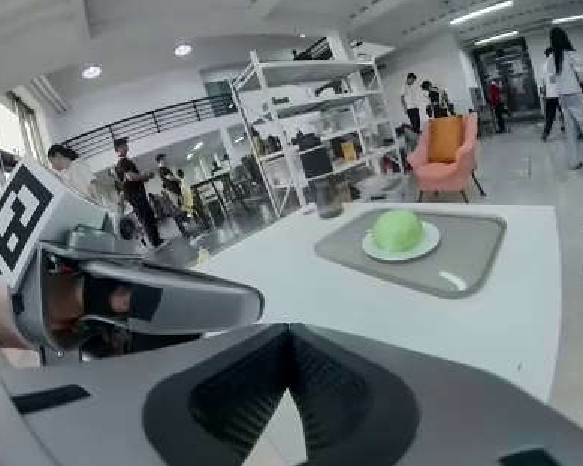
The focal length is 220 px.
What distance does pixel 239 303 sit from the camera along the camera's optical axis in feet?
0.42

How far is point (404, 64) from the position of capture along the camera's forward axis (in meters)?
4.51

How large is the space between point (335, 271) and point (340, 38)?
3983 mm

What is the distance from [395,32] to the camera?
11.487 ft

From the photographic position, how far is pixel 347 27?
284.9 centimetres

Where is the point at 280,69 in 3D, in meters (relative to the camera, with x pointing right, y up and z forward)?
(-0.112, 1.649, 1.931)

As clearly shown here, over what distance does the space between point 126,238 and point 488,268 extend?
0.44 metres

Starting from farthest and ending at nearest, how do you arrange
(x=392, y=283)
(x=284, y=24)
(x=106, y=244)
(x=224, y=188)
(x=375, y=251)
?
(x=224, y=188) > (x=284, y=24) > (x=375, y=251) > (x=392, y=283) > (x=106, y=244)

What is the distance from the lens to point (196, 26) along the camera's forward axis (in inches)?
71.92

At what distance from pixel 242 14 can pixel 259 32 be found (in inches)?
12.54

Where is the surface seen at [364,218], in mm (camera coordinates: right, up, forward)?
(197, 37, 596)

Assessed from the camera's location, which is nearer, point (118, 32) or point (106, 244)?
point (106, 244)

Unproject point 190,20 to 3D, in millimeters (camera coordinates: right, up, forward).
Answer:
(-1145, 2367, 1756)

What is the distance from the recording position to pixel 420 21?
309.0 cm

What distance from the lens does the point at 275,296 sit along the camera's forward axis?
0.42 m

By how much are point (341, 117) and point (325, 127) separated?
259mm

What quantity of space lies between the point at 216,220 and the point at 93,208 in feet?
13.55

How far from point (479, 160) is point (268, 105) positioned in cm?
338.5

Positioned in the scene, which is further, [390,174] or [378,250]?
[390,174]

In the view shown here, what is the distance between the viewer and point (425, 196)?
2371 millimetres

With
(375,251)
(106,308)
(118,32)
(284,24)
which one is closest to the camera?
(106,308)

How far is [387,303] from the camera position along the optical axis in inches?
12.18

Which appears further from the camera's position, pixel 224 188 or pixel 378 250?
pixel 224 188
